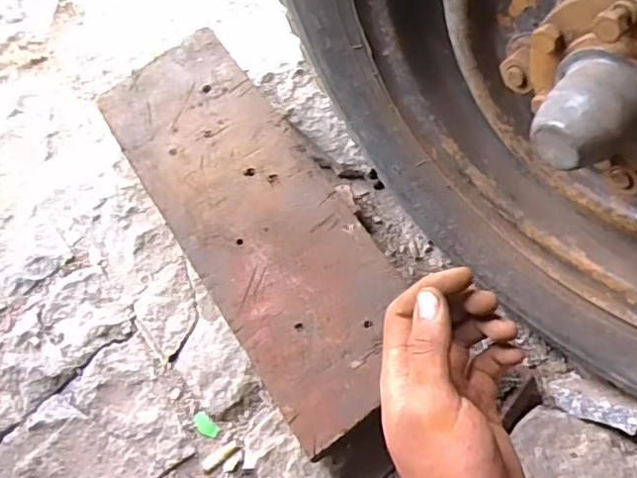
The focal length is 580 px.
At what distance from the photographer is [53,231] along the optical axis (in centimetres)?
65.6

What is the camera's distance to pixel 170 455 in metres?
0.560

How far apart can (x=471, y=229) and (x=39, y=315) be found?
452 millimetres

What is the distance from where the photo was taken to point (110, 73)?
2.535 ft

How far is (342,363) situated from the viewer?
502 mm

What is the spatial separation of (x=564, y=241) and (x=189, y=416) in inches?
15.33

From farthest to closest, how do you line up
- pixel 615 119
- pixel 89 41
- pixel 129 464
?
pixel 89 41
pixel 129 464
pixel 615 119

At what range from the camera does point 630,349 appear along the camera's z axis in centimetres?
48.0

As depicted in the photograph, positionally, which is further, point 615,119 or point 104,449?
point 104,449

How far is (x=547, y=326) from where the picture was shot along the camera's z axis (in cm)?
54.1

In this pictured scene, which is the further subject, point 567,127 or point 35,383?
point 35,383

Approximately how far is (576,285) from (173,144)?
41.5 centimetres

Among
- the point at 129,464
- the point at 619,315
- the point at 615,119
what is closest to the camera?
the point at 615,119

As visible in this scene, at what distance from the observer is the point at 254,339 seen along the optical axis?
52.3 cm

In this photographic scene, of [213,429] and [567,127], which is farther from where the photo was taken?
[213,429]

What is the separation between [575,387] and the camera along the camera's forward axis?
582 millimetres

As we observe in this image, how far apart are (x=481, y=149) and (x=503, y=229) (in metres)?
0.075

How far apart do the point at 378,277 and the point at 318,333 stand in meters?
0.073

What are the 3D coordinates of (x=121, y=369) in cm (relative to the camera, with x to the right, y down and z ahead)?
(-20.1, 13.3, 59.5)

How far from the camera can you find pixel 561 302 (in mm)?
516

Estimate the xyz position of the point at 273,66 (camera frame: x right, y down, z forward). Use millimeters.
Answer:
(-57, -219, 744)

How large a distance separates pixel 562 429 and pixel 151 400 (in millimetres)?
403

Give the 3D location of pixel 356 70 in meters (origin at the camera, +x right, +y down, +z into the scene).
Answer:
(0.034, -0.148, 0.516)
